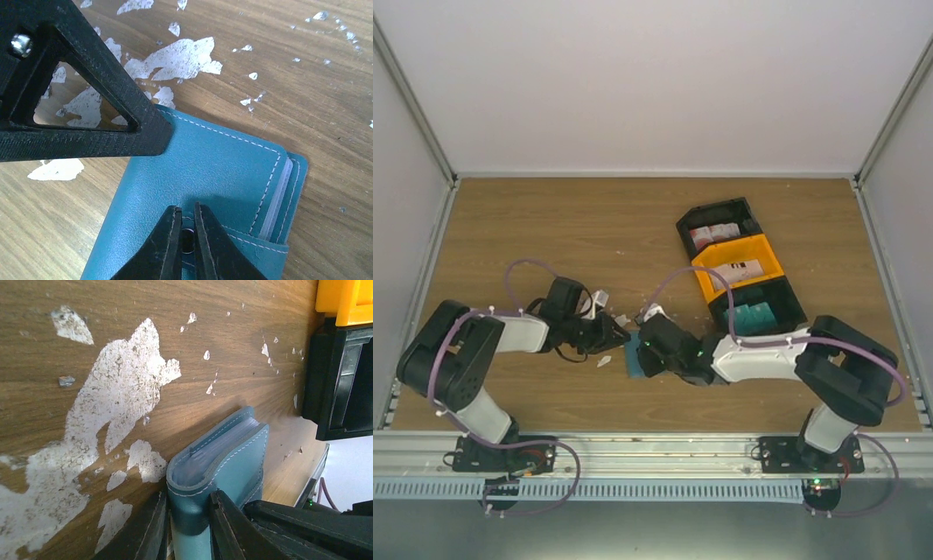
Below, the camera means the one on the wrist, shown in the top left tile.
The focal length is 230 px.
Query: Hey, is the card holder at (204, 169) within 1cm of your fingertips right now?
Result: no
